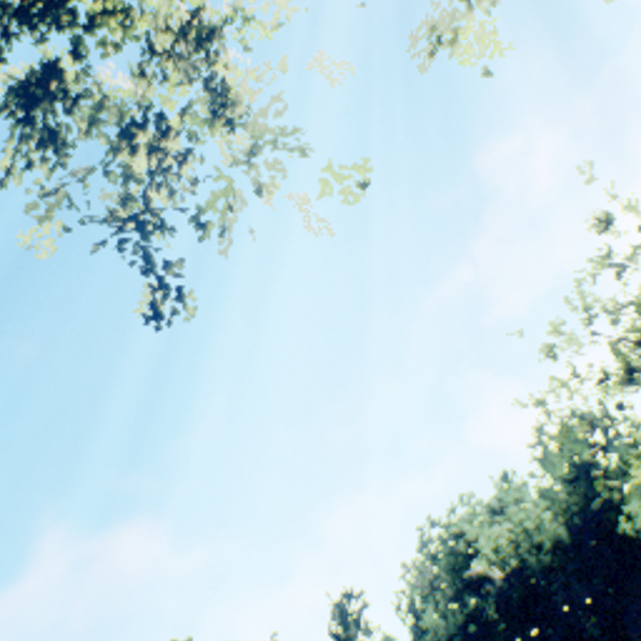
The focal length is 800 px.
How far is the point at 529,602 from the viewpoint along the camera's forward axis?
8404cm

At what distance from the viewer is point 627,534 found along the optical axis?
84.3 metres

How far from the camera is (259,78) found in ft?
35.3

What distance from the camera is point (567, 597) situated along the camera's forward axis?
8257cm

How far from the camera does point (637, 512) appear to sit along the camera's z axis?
83.1m
